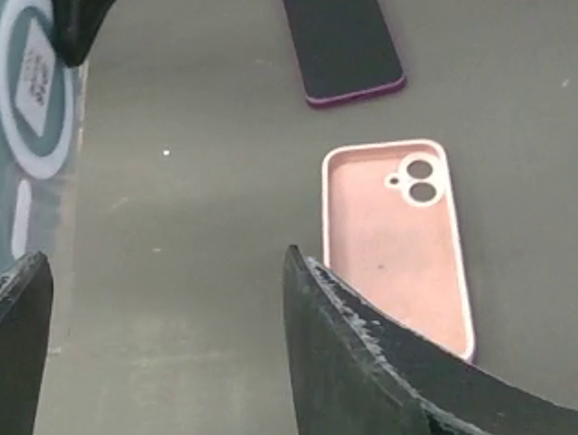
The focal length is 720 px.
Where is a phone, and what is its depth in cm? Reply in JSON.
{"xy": [346, 56], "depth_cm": 52.2}
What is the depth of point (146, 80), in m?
0.570
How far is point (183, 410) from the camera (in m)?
0.398
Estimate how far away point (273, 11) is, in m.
0.581
